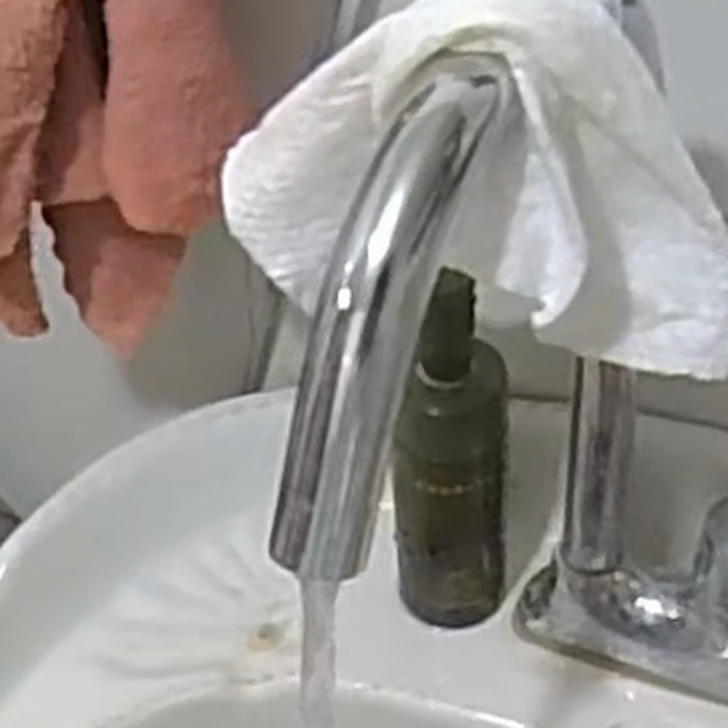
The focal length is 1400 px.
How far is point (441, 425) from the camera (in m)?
0.541
